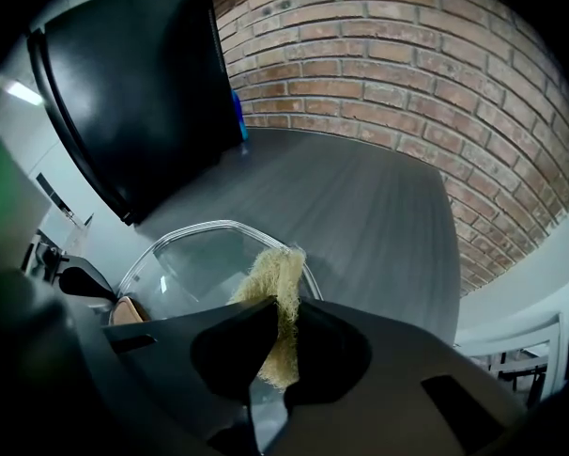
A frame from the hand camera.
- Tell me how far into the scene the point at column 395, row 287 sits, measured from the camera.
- I'd say 0.125 m.
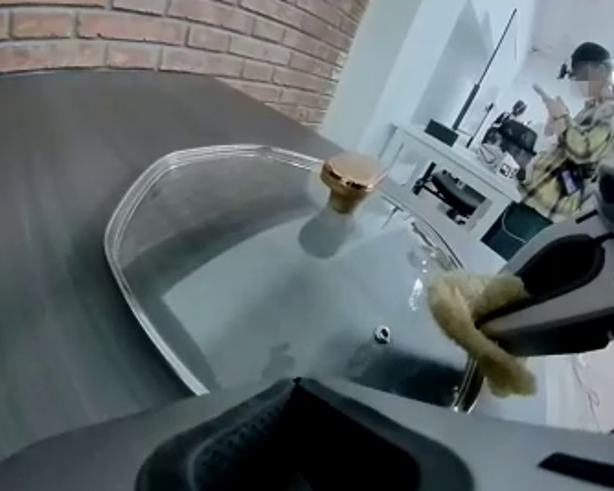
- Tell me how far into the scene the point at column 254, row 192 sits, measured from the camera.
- I'd say 0.244 m.
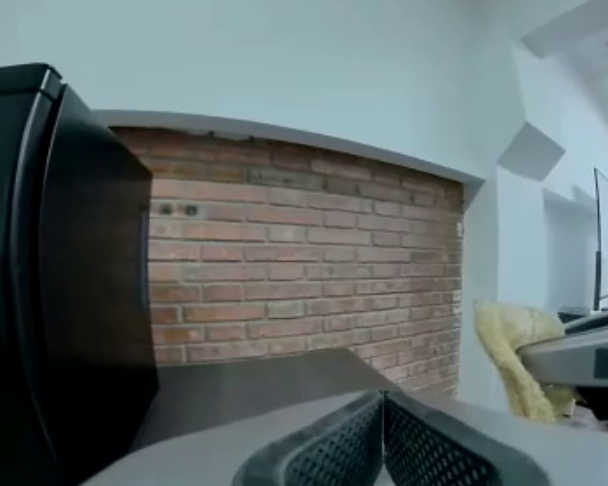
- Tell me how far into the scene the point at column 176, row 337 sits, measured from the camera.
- I'd say 0.739 m.
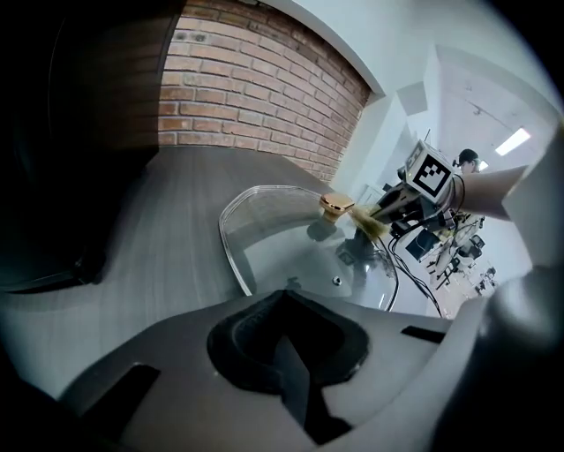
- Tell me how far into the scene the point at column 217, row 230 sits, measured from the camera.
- I'd say 0.164 m.
